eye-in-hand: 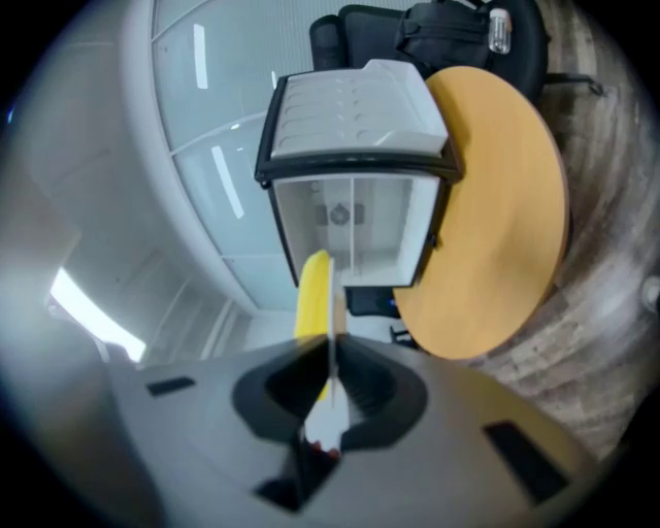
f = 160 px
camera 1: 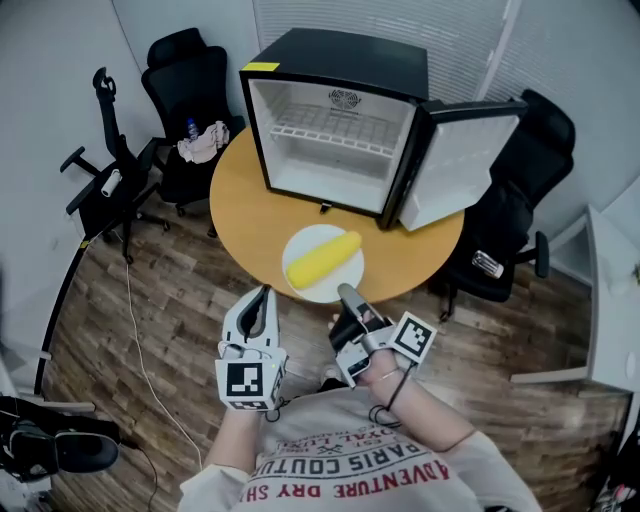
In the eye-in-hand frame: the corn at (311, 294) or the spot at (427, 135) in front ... the corn at (311, 294)
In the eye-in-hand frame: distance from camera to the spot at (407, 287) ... 0.536 m
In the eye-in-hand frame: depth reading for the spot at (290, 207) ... 0.443 m
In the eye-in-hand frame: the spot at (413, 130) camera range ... 0.249 m
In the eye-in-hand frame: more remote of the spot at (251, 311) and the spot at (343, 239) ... the spot at (251, 311)
